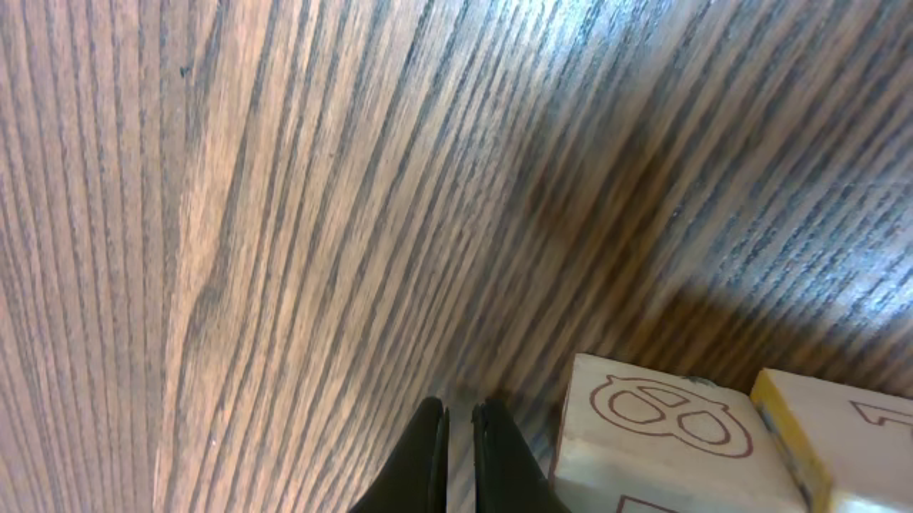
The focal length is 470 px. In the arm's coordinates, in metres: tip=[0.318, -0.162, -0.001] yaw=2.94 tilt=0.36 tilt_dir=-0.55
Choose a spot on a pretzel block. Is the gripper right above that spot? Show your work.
Pretzel block: at (666, 449)
Where the gripper would land: (465, 400)
Error right in the picture ≈ 0.037 m
Error up in the picture ≈ 0.019 m (measured in the arm's xy plane; from this camera angle, the point appears below the landing spot)
Picture right, in the arm's axes = (cos(yaw), sin(yaw)) = (cos(2.94), sin(2.94)) = (-0.980, 0.200)
Picture up, in the arm's axes = (-sin(yaw), cos(yaw)) = (-0.200, -0.980)
Move = error right × picture right + error up × picture up = 0.037 × (-0.980, 0.200) + 0.019 × (-0.200, -0.980) = (-0.040, -0.011) m
Target = tip + move = (0.318, -0.162) + (-0.040, -0.011) = (0.278, -0.173) m
Distance to move = √((-0.040)² + (-0.011)²) = 0.041 m
Lined up (within 0.02 m)? 0.041 ≥ 0.02, so no
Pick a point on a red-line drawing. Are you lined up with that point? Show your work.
Red-line drawing: at (674, 406)
Where the gripper would land: (465, 400)
Error right in the picture ≈ 0.039 m
Error up in the picture ≈ 0.018 m
Picture right, in the arm's axes = (cos(yaw), sin(yaw)) = (cos(2.94), sin(2.94)) = (-0.980, 0.200)
Picture up, in the arm's axes = (-sin(yaw), cos(yaw)) = (-0.200, -0.980)
Move = error right × picture right + error up × picture up = 0.039 × (-0.980, 0.200) + 0.018 × (-0.200, -0.980) = (-0.042, -0.010) m
Target = tip + move = (0.318, -0.162) + (-0.042, -0.010) = (0.276, -0.172) m
Distance to move = √((-0.042)² + (-0.010)²) = 0.043 m
Lined up (within 0.02 m)? 0.043 ≥ 0.02, so no
